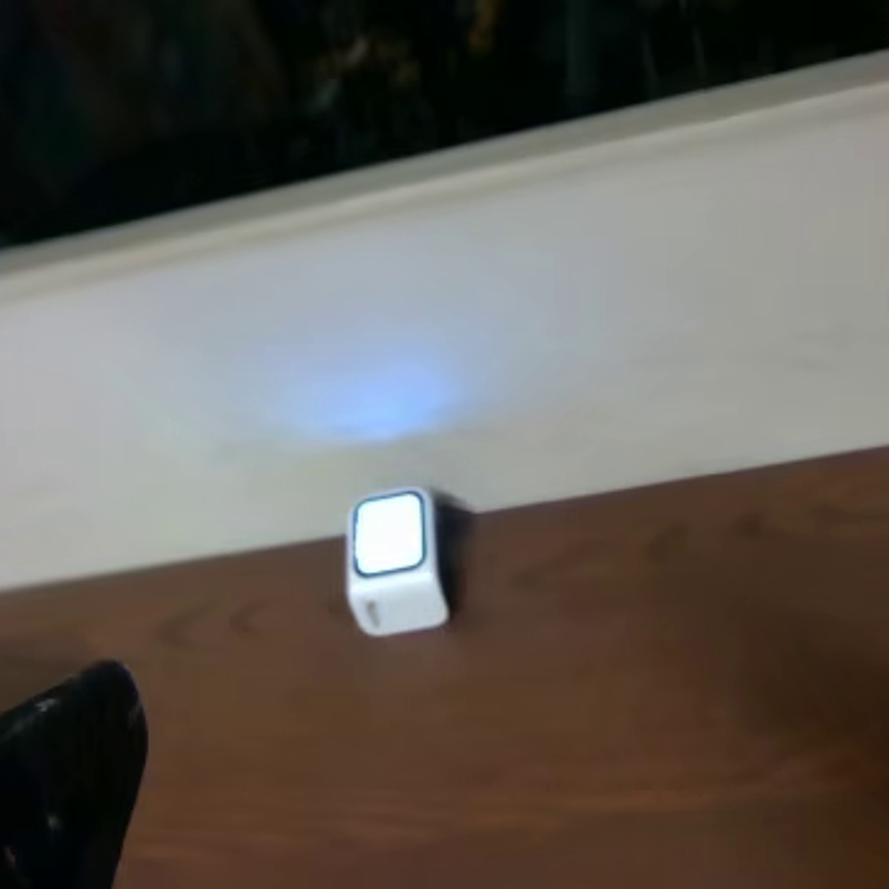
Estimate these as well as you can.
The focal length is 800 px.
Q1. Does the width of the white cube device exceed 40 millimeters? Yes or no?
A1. Yes.

